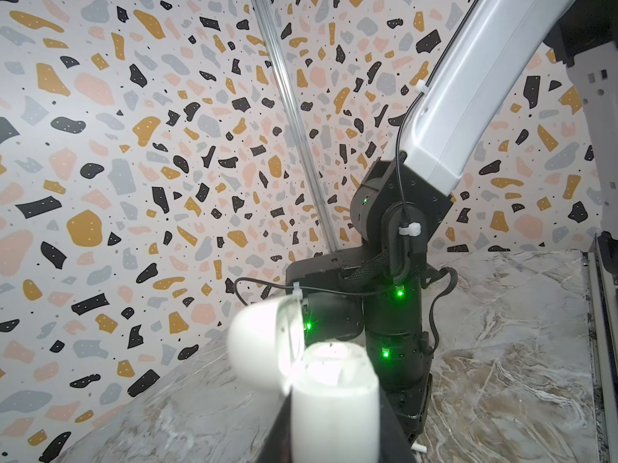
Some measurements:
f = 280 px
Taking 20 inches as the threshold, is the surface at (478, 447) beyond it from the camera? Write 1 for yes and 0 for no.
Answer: 0
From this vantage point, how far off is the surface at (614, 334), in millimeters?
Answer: approx. 322 millimeters
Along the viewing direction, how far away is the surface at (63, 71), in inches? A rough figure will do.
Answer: approx. 22 inches
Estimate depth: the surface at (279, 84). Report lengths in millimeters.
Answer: approx. 916 millimeters
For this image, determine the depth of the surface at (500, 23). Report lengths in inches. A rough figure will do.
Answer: approx. 8 inches
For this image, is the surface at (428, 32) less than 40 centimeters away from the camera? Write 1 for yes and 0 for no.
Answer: 0
